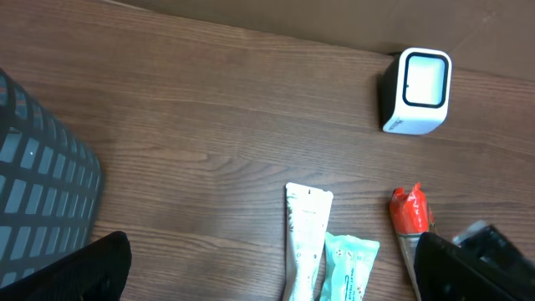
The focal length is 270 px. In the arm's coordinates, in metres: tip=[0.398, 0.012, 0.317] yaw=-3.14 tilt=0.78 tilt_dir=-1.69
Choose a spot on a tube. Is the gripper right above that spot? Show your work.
Tube: pixel (309, 201)
Going straight down, the gripper lands at: (240, 241)
Gap right in the picture ≈ 0.103 m
Gap up in the picture ≈ 0.061 m
Picture right, in the arm's axes = (cos(yaw), sin(yaw)) = (cos(-3.14), sin(-3.14)) = (-1.000, -0.002)
Picture up, in the arm's axes = (-sin(yaw), cos(yaw)) = (0.002, -1.000)
Move = gap right × picture right + gap up × picture up = 0.103 × (-1.000, -0.002) + 0.061 × (0.002, -1.000) = (-0.103, -0.061) m
Goal = tip + move = (0.398, 0.012) + (-0.103, -0.061) = (0.295, -0.049) m
Length of the move = √((-0.103)² + (-0.061)²) = 0.120 m
Lined up (within 0.02 m)? 0.120 ≥ 0.02, so no
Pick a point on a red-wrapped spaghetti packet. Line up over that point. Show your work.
Red-wrapped spaghetti packet: pixel (411, 214)
Going straight down, the gripper lands at: (240, 241)
Gap right in the picture ≈ 0.245 m
Gap up in the picture ≈ 0.040 m
Picture right, in the arm's axes = (cos(yaw), sin(yaw)) = (cos(-3.14), sin(-3.14)) = (-1.000, -0.002)
Picture up, in the arm's axes = (-sin(yaw), cos(yaw)) = (0.002, -1.000)
Move = gap right × picture right + gap up × picture up = 0.245 × (-1.000, -0.002) + 0.040 × (0.002, -1.000) = (-0.245, -0.040) m
Goal = tip + move = (0.398, 0.012) + (-0.245, -0.040) = (0.153, -0.028) m
Length of the move = √((-0.245)² + (-0.040)²) = 0.248 m
Already lined up (within 0.02 m)? 0.248 ≥ 0.02, so no
